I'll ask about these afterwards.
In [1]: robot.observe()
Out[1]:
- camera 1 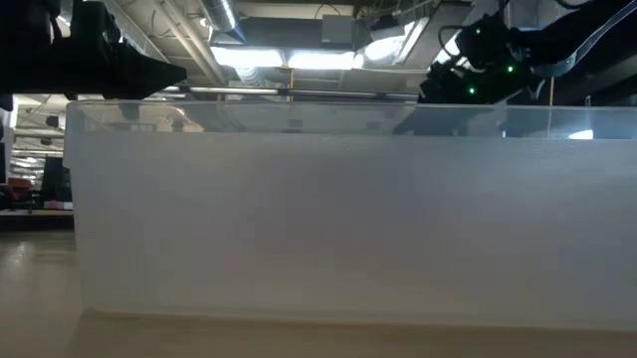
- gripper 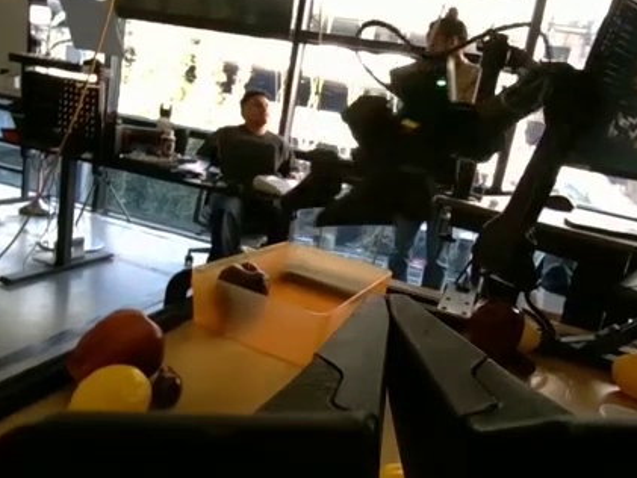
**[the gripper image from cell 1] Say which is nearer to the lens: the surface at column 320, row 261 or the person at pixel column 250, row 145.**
surface at column 320, row 261

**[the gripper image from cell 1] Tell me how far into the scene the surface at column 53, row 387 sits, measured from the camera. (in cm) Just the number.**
42.6

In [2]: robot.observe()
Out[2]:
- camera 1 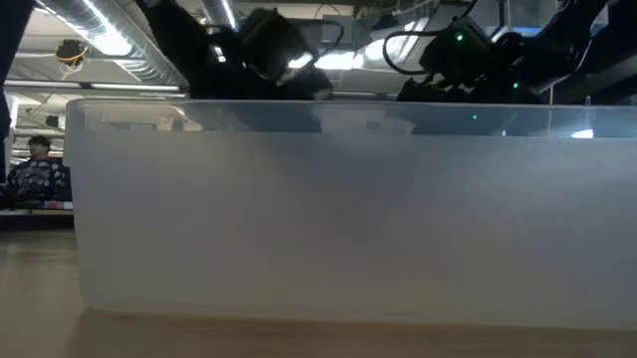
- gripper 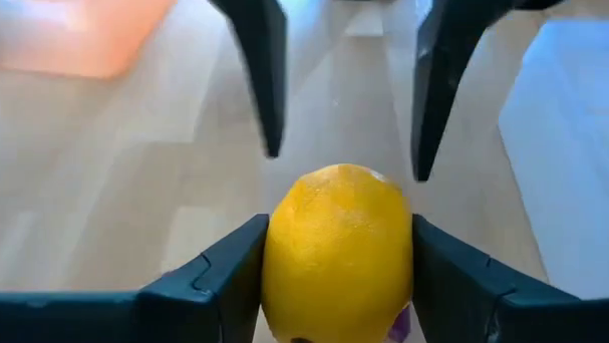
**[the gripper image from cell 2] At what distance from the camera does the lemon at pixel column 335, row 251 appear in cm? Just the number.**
7.8

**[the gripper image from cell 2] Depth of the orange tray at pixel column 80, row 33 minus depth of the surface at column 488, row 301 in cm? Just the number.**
16.5

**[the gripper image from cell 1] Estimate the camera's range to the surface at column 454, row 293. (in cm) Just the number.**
84.0

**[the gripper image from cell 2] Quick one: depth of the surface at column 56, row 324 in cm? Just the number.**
3.6

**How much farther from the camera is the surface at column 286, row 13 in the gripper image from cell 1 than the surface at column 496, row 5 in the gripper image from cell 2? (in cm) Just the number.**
320.1

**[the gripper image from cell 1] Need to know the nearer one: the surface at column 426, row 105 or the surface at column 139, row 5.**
surface at column 426, row 105

